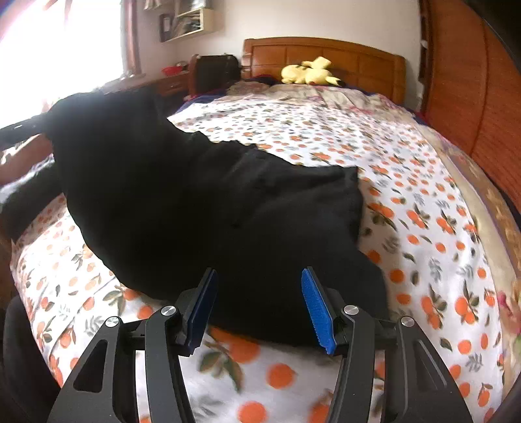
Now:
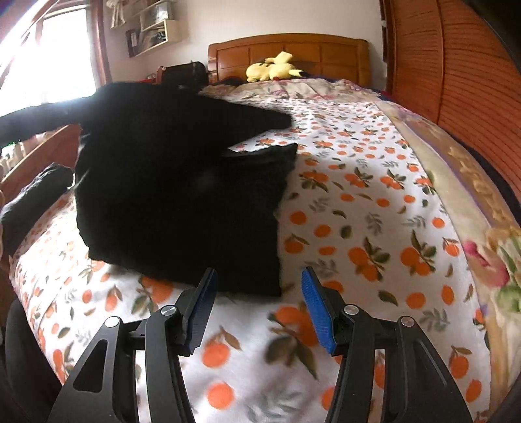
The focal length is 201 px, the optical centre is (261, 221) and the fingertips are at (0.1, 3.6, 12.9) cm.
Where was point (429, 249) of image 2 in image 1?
[474, 298]
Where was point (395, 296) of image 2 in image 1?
[450, 343]
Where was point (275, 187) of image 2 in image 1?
[352, 220]
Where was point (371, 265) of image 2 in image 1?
[435, 313]
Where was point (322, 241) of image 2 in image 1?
[397, 286]
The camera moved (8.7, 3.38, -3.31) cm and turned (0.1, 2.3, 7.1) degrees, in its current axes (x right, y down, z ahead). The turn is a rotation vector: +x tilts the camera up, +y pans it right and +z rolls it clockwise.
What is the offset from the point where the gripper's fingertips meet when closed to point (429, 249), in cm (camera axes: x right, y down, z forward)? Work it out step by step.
In image 1: (474, 298)
Lens distortion: too large to triangulate
Estimated depth ≈ 17.1 cm
Right of the camera ≈ 19.7 cm
Down from the camera ≈ 3.2 cm
Offset = (right, down, depth) − fingertips = (19.7, 3.2, 17.1) − (0.1, 3.6, 12.9) = (19.6, -0.4, 4.2) cm
Between the fingers? no
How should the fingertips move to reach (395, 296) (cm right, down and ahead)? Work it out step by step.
In image 1: (450, 343)
Lens distortion: too large to triangulate
Estimated depth ≈ 14.8 cm
Right of the camera ≈ 12.7 cm
Down from the camera ≈ 7.1 cm
Offset = (right, down, depth) − fingertips = (12.7, 7.1, 14.8) − (0.1, 3.6, 12.9) = (12.6, 3.5, 1.9) cm
Between the fingers? no
